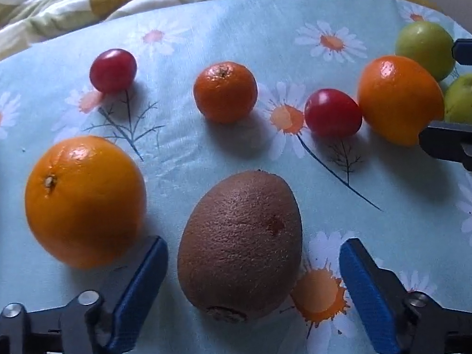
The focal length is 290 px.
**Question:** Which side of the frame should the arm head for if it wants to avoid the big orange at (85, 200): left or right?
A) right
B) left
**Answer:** A

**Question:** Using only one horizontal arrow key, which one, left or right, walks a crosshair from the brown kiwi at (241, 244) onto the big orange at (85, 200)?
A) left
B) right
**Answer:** A

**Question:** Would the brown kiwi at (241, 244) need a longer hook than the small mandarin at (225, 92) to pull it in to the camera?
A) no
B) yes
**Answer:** A

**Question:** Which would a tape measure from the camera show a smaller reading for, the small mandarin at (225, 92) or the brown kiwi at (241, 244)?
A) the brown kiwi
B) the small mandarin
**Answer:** A

